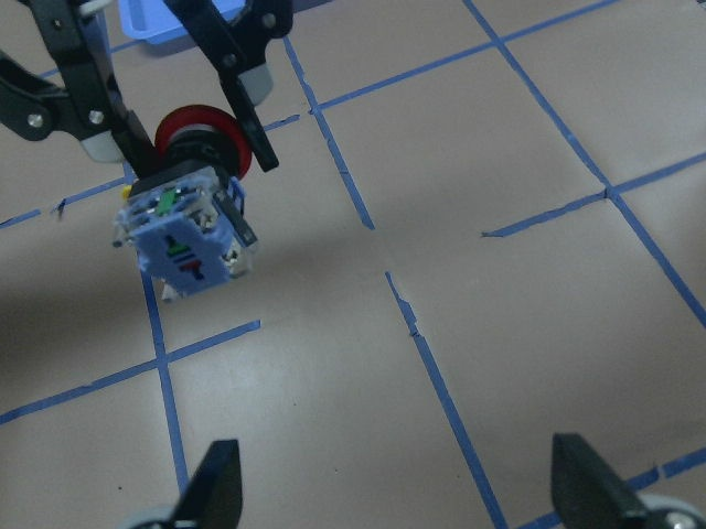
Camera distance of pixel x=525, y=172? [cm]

54.1 cm

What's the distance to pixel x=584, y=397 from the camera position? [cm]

43.4 cm

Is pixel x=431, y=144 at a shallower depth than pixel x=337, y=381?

no

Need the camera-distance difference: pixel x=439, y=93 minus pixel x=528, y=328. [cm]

13.9 cm

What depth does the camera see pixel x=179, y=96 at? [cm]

66.0 cm

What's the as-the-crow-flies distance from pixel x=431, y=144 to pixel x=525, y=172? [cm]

10.6 cm

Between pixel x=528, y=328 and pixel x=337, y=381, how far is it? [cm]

18.1 cm

